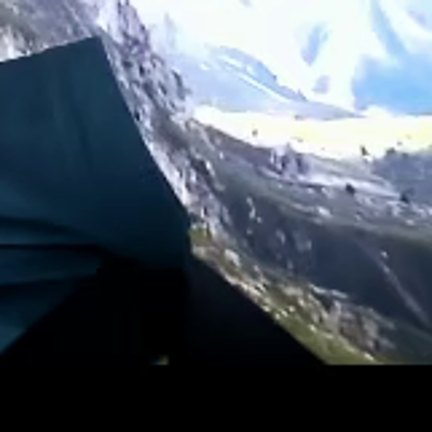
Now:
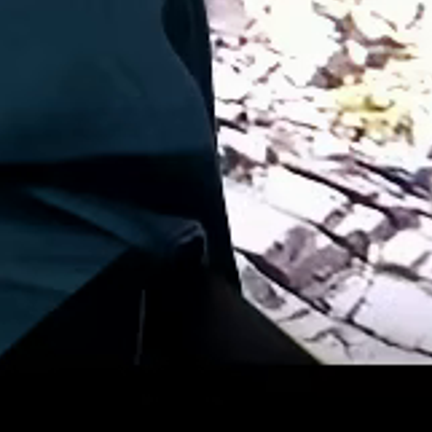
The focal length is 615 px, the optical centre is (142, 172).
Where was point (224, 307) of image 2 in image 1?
on the gripper
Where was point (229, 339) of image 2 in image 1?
on the gripper
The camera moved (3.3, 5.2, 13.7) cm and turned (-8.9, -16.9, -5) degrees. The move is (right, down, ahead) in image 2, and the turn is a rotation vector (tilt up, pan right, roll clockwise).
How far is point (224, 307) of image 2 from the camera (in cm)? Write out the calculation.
Same point in image 1: it moves with the camera, so can't triangulate
Depth by eye ≈ 11.9 cm
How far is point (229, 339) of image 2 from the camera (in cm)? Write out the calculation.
Same point in image 1: it moves with the camera, so can't triangulate
Depth by eye ≈ 10.6 cm
